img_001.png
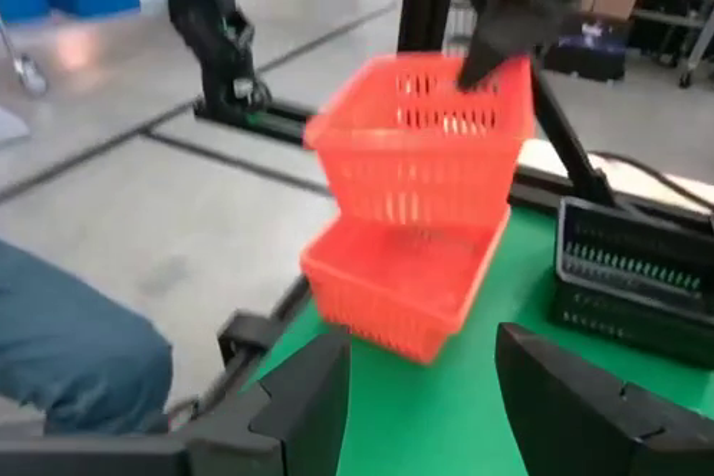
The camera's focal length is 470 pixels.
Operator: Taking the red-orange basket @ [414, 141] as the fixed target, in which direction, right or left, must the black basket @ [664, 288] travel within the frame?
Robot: Left
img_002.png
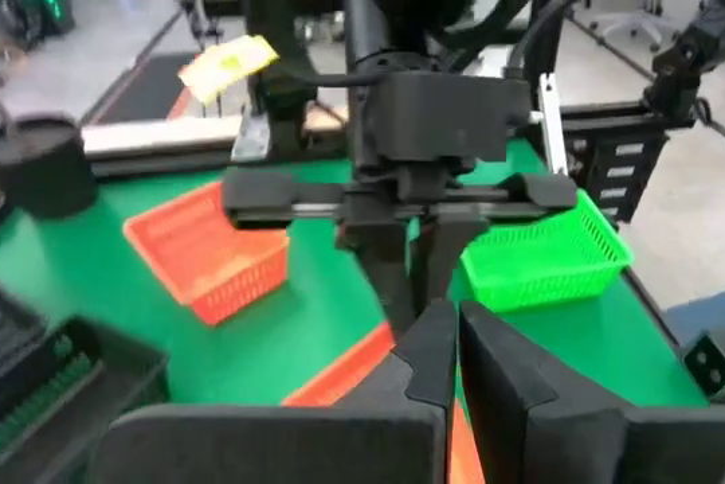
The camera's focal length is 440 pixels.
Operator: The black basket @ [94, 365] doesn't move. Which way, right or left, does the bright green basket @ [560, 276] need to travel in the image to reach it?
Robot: Left
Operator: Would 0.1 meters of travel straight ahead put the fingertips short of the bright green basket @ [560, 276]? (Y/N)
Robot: Y
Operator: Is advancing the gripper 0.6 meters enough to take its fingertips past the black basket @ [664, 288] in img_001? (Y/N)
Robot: Y
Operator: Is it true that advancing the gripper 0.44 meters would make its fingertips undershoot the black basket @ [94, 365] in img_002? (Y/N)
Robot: N
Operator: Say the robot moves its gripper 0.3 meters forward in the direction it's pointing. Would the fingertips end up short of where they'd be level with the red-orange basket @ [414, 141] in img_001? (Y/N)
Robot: N
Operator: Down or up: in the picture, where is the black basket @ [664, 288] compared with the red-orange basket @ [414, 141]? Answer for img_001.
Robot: Down
